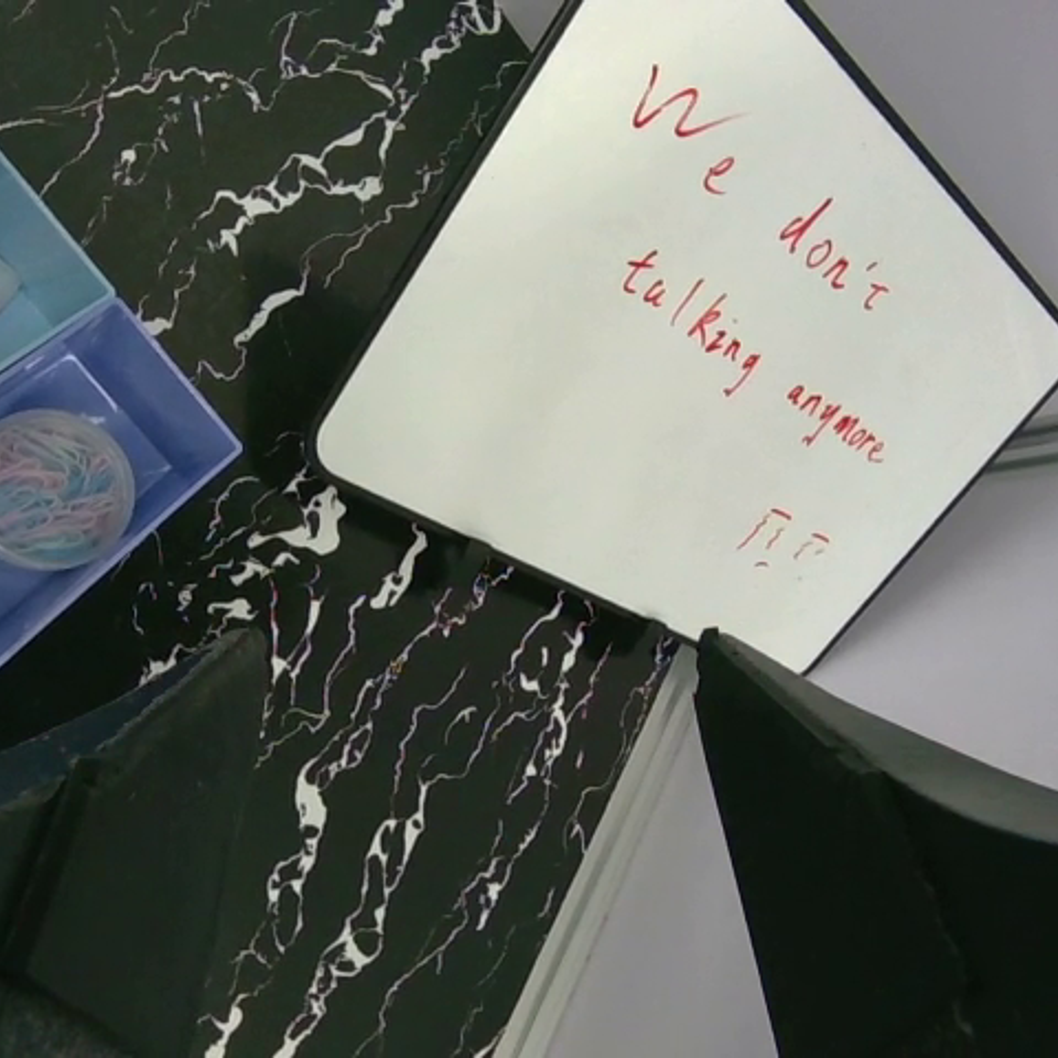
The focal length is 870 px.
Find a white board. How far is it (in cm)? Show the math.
Position in the image: (536, 402)
Endpoints: (575, 587), (871, 105)
Apparent size = sqrt((871 - 575)^2 + (587 - 105)^2) = 566 px
True size: about 29.1 cm
Depth = focal length * true size / apparent size = 870 * 29.1 / 566 = 44.7 cm
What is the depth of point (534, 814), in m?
0.508
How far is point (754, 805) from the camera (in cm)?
11.5
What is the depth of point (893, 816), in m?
0.076
